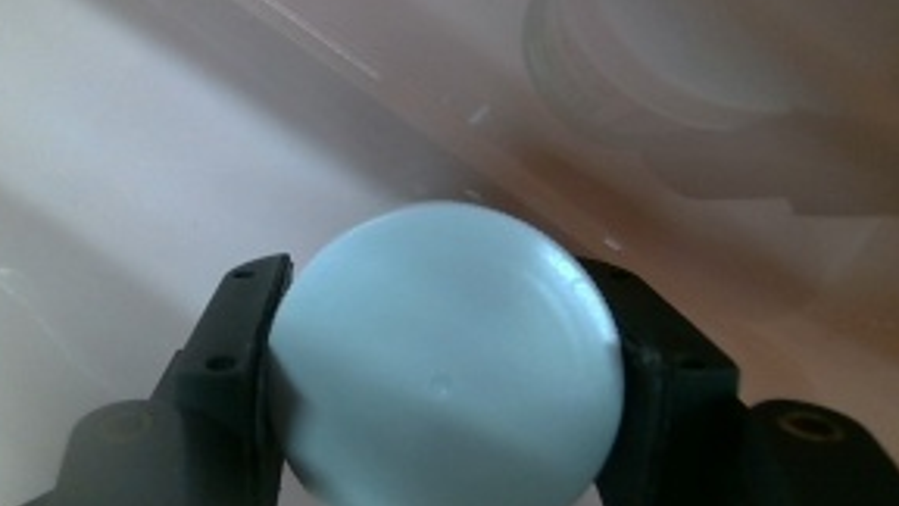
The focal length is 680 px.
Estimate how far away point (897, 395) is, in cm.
14.7
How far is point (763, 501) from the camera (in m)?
0.063
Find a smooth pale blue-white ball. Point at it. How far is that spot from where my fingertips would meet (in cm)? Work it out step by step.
Where the fingertips would meet: at (417, 307), depth ≈ 11.2 cm
Smooth pale blue-white ball: at (444, 385), depth ≈ 7.8 cm
Forward = object depth - fingertip depth = 7.8 - 11.2 = -3.4 cm
Right of the fingertips ≈ 0.0 cm
Down from the fingertips ≈ 0.7 cm
Straight-line distance = √(forward² + right² + down²) = √((-3.4)² + 0.0² + 0.7²) = 3.5 cm
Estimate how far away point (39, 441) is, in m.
0.158
